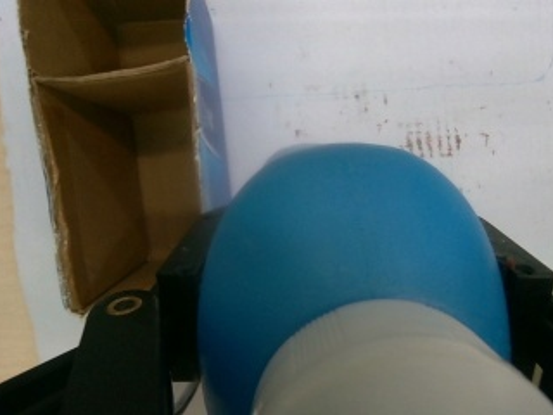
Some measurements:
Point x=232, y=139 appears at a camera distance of 0.406 m.
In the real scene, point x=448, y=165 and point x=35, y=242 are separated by 0.464 m, point to point.
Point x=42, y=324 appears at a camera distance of 0.431 m.
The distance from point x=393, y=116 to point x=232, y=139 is 0.177 m.
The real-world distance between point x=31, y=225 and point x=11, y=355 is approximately 0.151 m.
